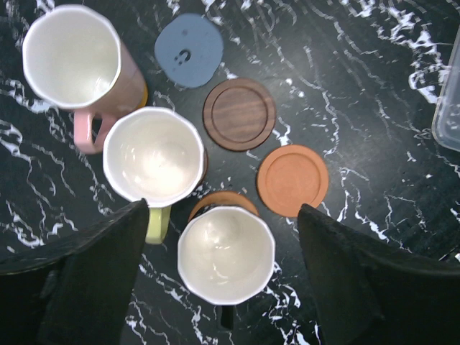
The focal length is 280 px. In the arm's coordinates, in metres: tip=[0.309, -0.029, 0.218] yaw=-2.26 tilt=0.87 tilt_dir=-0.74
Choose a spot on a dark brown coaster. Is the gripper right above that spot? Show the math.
Dark brown coaster: at (238, 113)
Spot straight below the gripper: (214, 190)
Gap right in the image ≈ 0.028 m
Gap up in the image ≈ 0.093 m
Image right, in the arm's axes = (cos(yaw), sin(yaw)) = (cos(-2.26), sin(-2.26)) = (-0.636, -0.772)
Image up, in the arm's axes = (-sin(yaw), cos(yaw)) = (0.772, -0.636)
Move = gap right × image right + gap up × image up = 0.028 × (-0.636, -0.772) + 0.093 × (0.772, -0.636) = (0.054, -0.081) m
New position = tip + move = (0.309, -0.029) + (0.054, -0.081) = (0.363, -0.110) m
Length of the move = √(0.054² + (-0.081)²) = 0.097 m
Lined up (within 0.02 m)? 0.097 ≥ 0.02, so no
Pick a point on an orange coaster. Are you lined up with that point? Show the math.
Orange coaster: at (292, 181)
Spot straight below the gripper: (214, 190)
Gap right in the image ≈ 0.095 m
Gap up in the image ≈ 0.011 m
Image right, in the arm's axes = (cos(yaw), sin(yaw)) = (cos(-2.26), sin(-2.26)) = (-0.636, -0.772)
Image up, in the arm's axes = (-sin(yaw), cos(yaw)) = (0.772, -0.636)
Move = gap right × image right + gap up × image up = 0.095 × (-0.636, -0.772) + 0.011 × (0.772, -0.636) = (-0.052, -0.080) m
New position = tip + move = (0.309, -0.029) + (-0.052, -0.080) = (0.257, -0.109) m
Length of the move = √((-0.052)² + (-0.080)²) = 0.095 m
Lined up (within 0.02 m)? 0.095 ≥ 0.02, so no
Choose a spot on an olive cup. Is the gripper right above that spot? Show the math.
Olive cup: at (154, 156)
Spot straight below the gripper: (214, 190)
Gap right in the image ≈ -0.072 m
Gap up in the image ≈ 0.040 m
Image right, in the arm's axes = (cos(yaw), sin(yaw)) = (cos(-2.26), sin(-2.26)) = (-0.636, -0.772)
Image up, in the arm's axes = (-sin(yaw), cos(yaw)) = (0.772, -0.636)
Move = gap right × image right + gap up × image up = -0.072 × (-0.636, -0.772) + 0.040 × (0.772, -0.636) = (0.077, 0.030) m
New position = tip + move = (0.309, -0.029) + (0.077, 0.030) = (0.386, 0.001) m
Length of the move = √(0.077² + 0.030²) = 0.083 m
Lined up (within 0.02 m)? 0.083 ≥ 0.02, so no
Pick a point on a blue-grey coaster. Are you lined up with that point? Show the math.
Blue-grey coaster: at (189, 51)
Spot straight below the gripper: (214, 190)
Gap right in the image ≈ -0.033 m
Gap up in the image ≈ 0.170 m
Image right, in the arm's axes = (cos(yaw), sin(yaw)) = (cos(-2.26), sin(-2.26)) = (-0.636, -0.772)
Image up, in the arm's axes = (-sin(yaw), cos(yaw)) = (0.772, -0.636)
Move = gap right × image right + gap up × image up = -0.033 × (-0.636, -0.772) + 0.170 × (0.772, -0.636) = (0.152, -0.083) m
New position = tip + move = (0.309, -0.029) + (0.152, -0.083) = (0.461, -0.112) m
Length of the move = √(0.152² + (-0.083)²) = 0.173 m
Lined up (within 0.02 m)? 0.173 ≥ 0.02, so no
